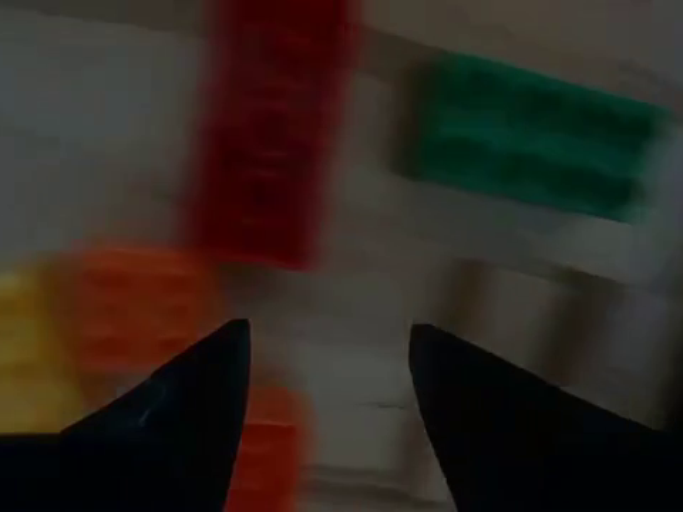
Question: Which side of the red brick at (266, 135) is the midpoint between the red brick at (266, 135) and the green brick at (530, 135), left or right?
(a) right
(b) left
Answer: a

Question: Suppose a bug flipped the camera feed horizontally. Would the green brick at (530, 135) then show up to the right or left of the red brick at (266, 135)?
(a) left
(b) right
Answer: a

